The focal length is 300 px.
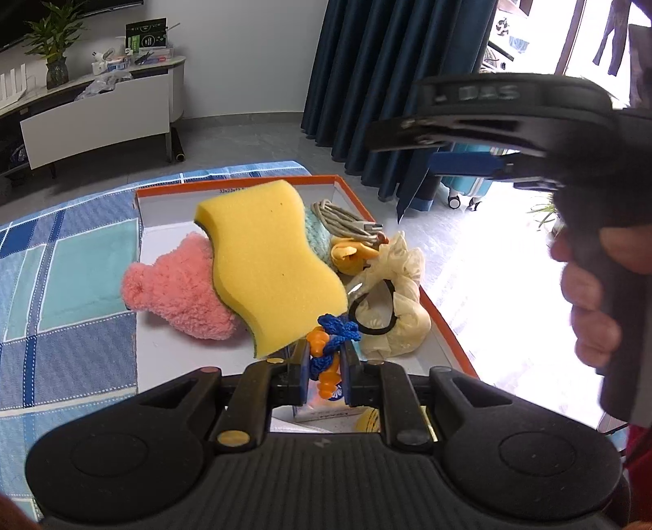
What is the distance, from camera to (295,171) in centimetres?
43.0

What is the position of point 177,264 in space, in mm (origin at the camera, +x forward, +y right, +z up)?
(189, -100, 10)

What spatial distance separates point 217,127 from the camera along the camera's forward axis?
4.718ft

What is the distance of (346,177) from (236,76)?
2.688 feet

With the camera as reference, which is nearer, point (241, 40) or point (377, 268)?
point (377, 268)

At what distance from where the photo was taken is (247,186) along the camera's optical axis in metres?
0.30

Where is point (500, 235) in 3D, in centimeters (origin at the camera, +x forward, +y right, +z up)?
(124.1, 81.1, 20.6)

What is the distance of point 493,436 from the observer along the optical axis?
0.180 ft

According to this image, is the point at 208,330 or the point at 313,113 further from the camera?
the point at 313,113

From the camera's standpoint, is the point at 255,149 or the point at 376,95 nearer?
the point at 376,95

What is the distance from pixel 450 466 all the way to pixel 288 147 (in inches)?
59.45

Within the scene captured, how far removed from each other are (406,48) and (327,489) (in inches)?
46.43

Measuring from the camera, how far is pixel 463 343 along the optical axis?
0.78 m

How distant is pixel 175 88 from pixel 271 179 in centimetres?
99.3

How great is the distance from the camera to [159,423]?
5.9cm

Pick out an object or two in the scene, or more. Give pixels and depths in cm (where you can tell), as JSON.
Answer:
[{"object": "blue checked cloth", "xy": [69, 261], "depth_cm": 23.9}, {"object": "blue cord", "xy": [333, 338]}, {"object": "orange-rimmed box", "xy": [442, 326], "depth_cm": 22.4}, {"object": "yellow sponge", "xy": [265, 261], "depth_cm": 17.9}, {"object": "yellow soft toy", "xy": [350, 255], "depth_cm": 24.9}, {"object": "coiled beige cable", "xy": [346, 222]}]

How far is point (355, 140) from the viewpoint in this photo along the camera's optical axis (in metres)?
1.17

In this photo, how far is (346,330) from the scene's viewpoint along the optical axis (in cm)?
15.4
